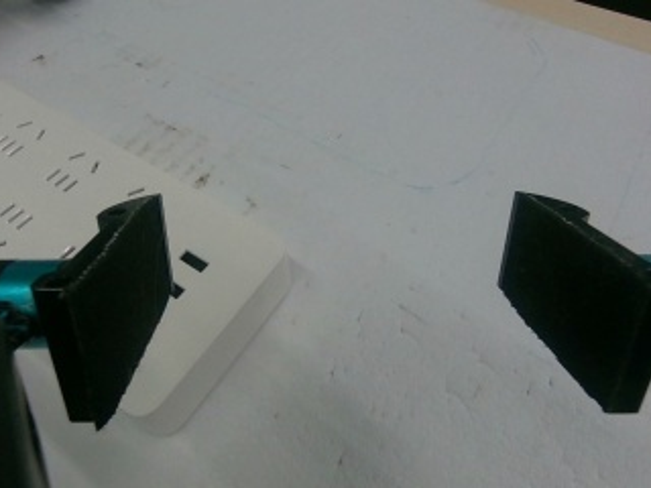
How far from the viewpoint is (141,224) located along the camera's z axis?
9.5cm

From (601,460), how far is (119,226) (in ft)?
0.591

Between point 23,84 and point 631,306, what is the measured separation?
351 millimetres

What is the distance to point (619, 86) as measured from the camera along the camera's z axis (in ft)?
0.941

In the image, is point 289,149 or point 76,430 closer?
point 76,430

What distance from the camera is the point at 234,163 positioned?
0.246m

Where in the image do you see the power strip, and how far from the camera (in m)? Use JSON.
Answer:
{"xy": [23, 184], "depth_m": 0.197}

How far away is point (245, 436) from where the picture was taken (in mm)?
165

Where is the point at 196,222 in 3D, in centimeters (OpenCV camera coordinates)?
(-5.5, -0.9, 18.5)

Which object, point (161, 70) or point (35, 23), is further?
point (35, 23)

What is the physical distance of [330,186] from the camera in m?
0.236

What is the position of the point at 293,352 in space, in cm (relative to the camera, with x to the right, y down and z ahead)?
(-1.3, 4.5, 18.5)

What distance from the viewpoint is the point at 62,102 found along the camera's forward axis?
0.903ft

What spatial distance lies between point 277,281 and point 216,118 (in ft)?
0.437

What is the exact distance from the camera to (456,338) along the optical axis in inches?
7.46

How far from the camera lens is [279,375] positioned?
0.179m

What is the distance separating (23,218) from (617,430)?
0.255m

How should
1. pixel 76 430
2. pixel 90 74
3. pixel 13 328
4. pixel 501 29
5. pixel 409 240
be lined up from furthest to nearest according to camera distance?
1. pixel 501 29
2. pixel 90 74
3. pixel 409 240
4. pixel 76 430
5. pixel 13 328
